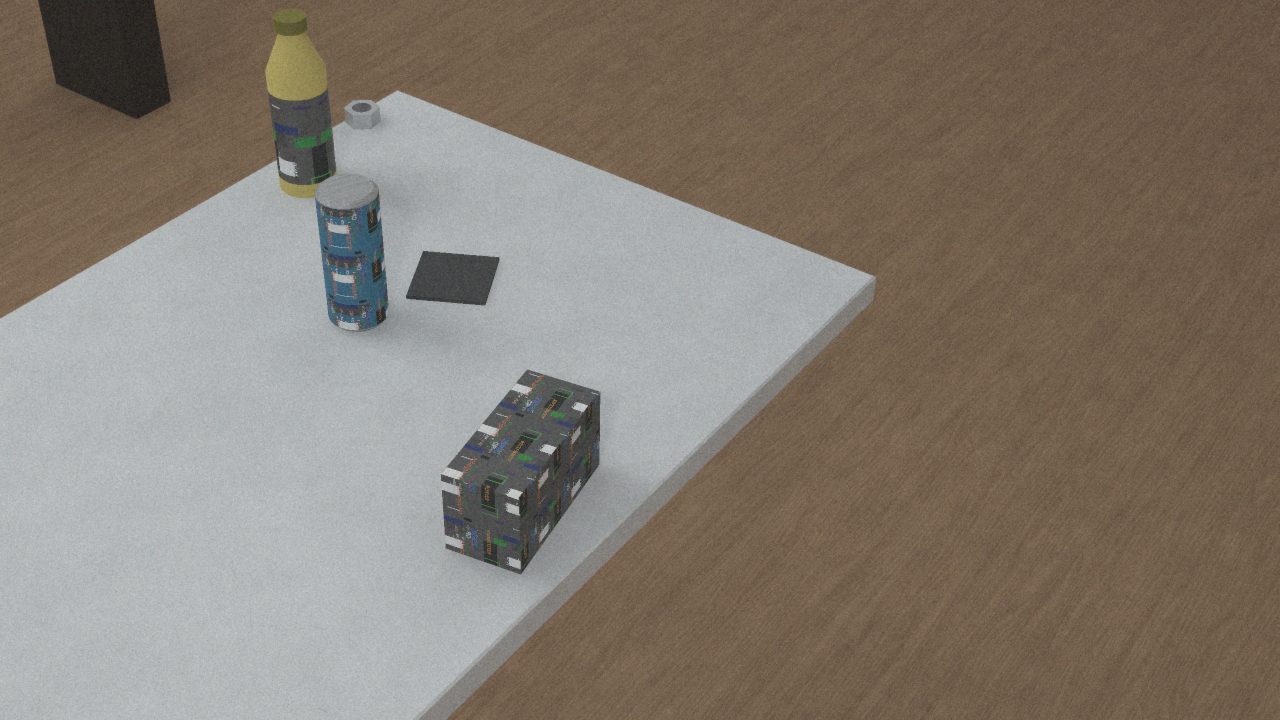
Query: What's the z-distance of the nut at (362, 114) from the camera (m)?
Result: Roughly 1.7 m from the viewpoint.
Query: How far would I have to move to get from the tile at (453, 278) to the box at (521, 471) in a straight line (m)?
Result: It's about 0.4 m.
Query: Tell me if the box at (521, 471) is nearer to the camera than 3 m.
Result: Yes
